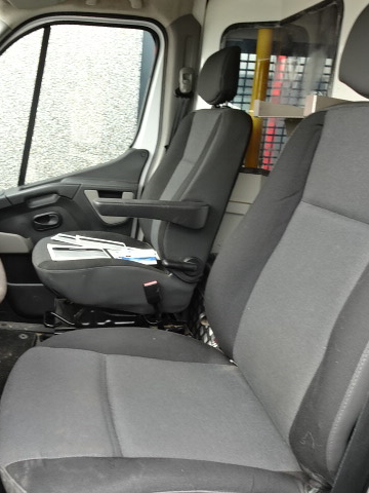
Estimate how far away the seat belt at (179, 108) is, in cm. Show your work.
Opposite edges: (182, 67), (168, 147)
Physical span ≈ 37.0 cm
Span in the image = sqrt((182 - 168)^2 + (147 - 67)^2) = 81 px
Focal length ≈ 450 px
Distance = focal length * physical span / span in the image = 450 * 37.0 / 81 = 205.6 cm
